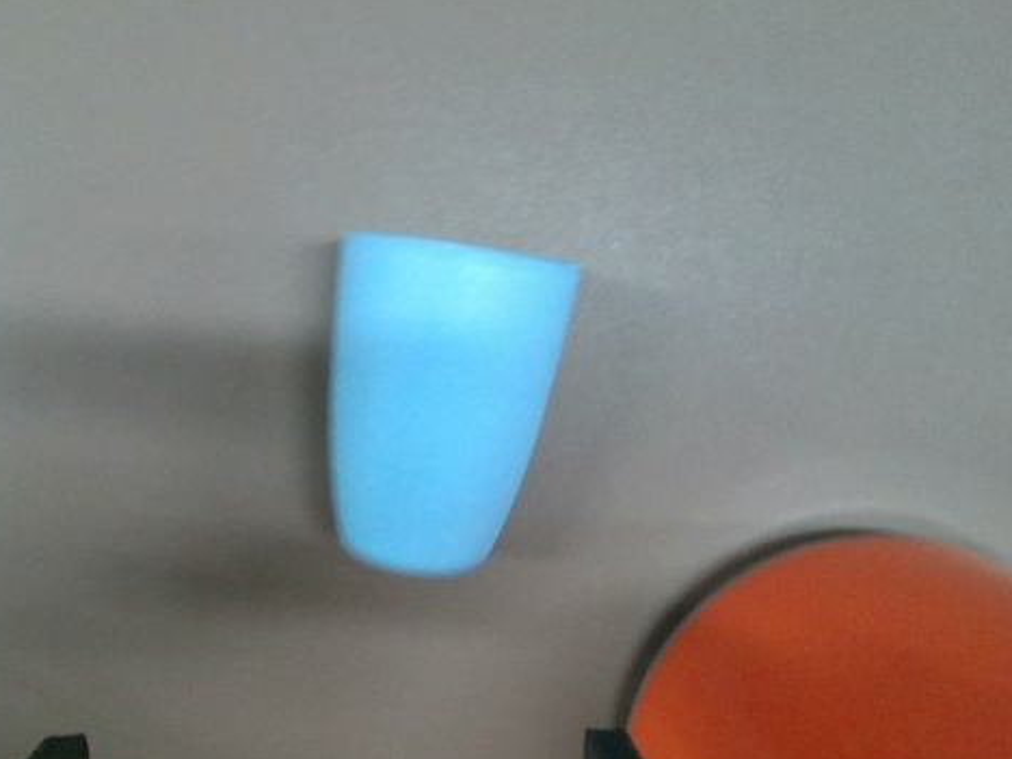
How long is the light-blue cup from one end to the other in centimetres? Return JSON. Answer: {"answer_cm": 10.6}
Estimate the light-blue cup's real width, not how big it looks in the image. In centimetres, please. Return JSON. Answer: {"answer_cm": 6.7}
